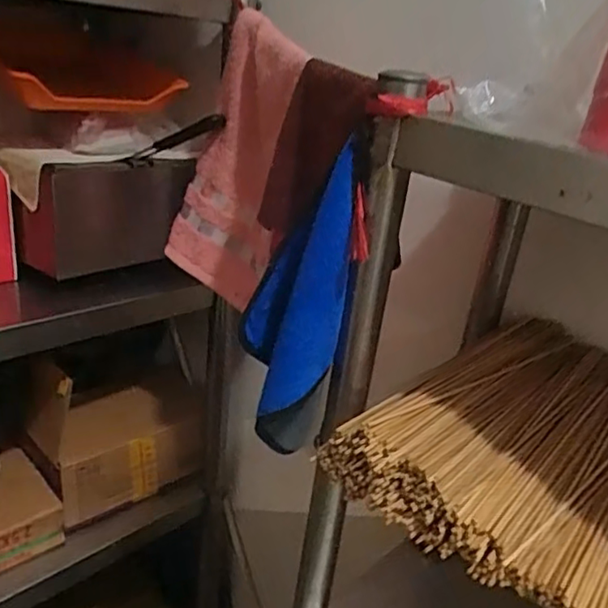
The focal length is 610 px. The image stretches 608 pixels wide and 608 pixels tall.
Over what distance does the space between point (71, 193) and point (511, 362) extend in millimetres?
517

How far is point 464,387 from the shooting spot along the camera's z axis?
54.1 centimetres

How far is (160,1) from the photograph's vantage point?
1.539 feet

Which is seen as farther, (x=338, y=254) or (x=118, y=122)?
(x=118, y=122)

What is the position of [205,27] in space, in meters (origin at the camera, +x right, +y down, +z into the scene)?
(-0.093, -0.260, 0.574)

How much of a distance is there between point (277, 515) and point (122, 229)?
58.6 centimetres

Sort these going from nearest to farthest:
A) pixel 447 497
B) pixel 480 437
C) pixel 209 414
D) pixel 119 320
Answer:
pixel 447 497 → pixel 480 437 → pixel 119 320 → pixel 209 414

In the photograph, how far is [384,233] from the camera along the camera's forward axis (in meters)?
0.468

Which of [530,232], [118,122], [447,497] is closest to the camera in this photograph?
[447,497]

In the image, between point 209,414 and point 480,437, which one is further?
point 209,414

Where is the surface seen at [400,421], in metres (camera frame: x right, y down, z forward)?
(0.077, 0.094, 0.487)

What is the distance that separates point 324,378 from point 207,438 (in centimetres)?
57.2

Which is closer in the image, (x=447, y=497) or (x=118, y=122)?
(x=447, y=497)

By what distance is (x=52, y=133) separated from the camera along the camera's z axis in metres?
0.662

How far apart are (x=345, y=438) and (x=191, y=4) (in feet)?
1.247

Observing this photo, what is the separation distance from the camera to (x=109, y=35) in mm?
504

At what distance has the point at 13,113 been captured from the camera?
635 millimetres

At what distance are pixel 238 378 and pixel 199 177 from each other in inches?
15.77

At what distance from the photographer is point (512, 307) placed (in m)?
0.655

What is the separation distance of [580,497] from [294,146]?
385 mm

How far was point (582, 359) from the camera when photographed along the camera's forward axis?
60.4 centimetres

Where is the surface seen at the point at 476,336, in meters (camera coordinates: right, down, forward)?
(0.192, 0.036, 0.681)

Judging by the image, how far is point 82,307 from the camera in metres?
0.788
